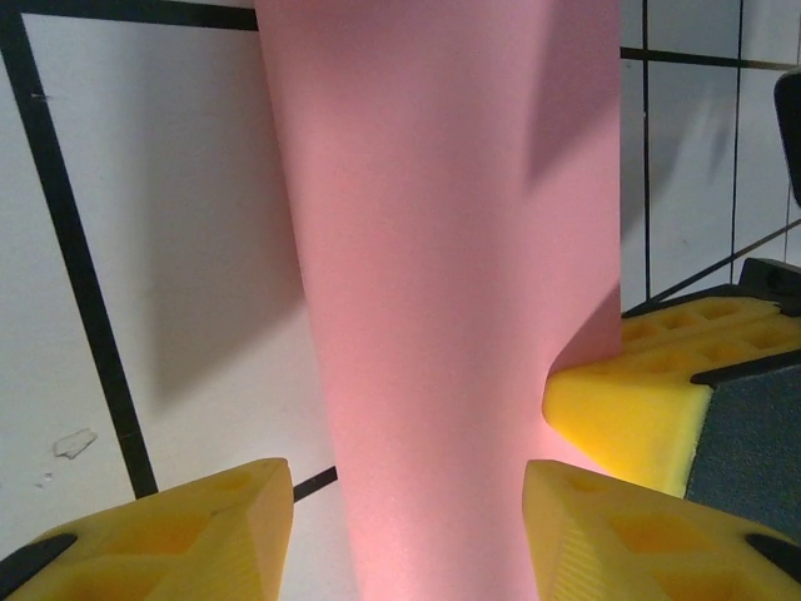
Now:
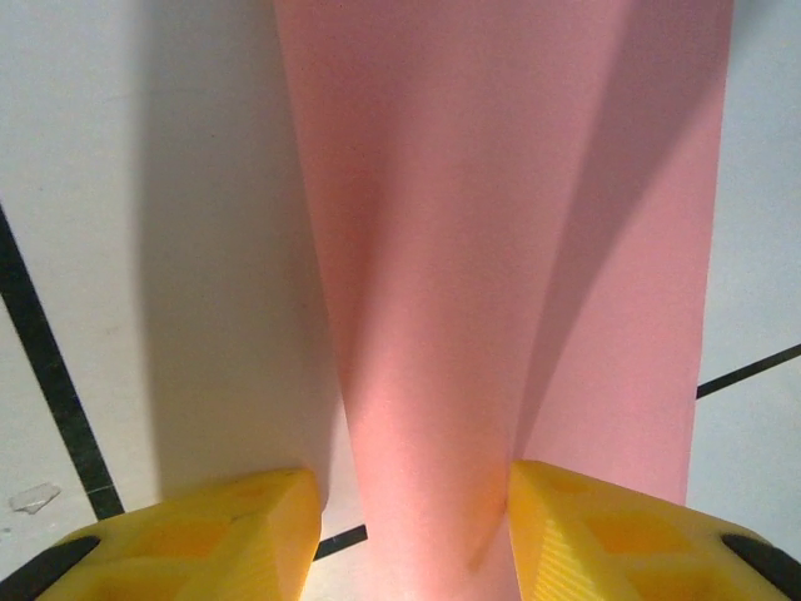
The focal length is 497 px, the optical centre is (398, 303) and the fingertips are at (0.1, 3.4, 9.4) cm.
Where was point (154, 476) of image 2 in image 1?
[175, 426]
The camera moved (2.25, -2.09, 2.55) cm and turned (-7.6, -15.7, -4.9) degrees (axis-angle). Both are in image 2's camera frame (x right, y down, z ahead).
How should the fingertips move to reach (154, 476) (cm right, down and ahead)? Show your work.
Same point in image 1: (175, 426)
Lens distortion: small
Corrected for the turn = (175, 426) rotated by (7.6, 15.7, 4.9) degrees = (321, 339)
Parallax in x = 321 - 154 = 167 px
Pixels from centre = 321 - 398 = -77 px
Depth = (focal length · move right - pixels from centre · move ahead) / parallax = (497 · 2.25 - (-77) · 2.55) / 167 = (1118.25 - (-196.35)) / 167 = 1314.6 / 167 = 7.9 cm
Right of the camera = (x - centre x) · depth / focal length = (154 - 398) · 7.9 / 497 = -3.9 cm
Down from the camera = (y - centre y) · depth / focal length = (476 - 303) · 7.9 / 497 = 2.7 cm
Offset = (right, down, depth) - fingertips = (-3.9, 2.7, 7.9) - (0.1, 3.4, 9.4) = (-4.0, -0.7, -1.5) cm
Between the fingers? maybe
